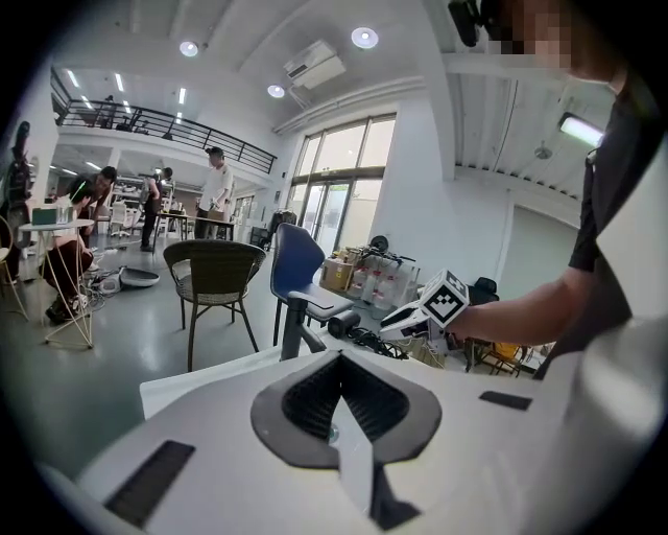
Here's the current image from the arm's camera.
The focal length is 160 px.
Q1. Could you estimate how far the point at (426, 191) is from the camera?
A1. 7.9 ft

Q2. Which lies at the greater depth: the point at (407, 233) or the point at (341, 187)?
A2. The point at (341, 187)

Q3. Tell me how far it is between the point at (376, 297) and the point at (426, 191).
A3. 6.8 ft

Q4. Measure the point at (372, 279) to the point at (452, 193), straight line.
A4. 6.6 ft

